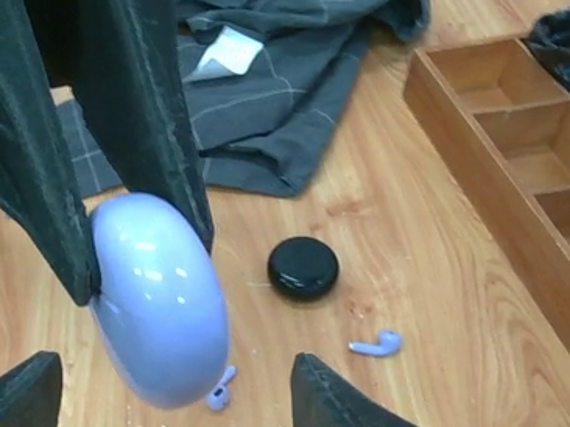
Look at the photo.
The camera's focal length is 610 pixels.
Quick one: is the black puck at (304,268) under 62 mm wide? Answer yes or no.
Yes
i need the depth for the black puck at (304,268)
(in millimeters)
407 mm
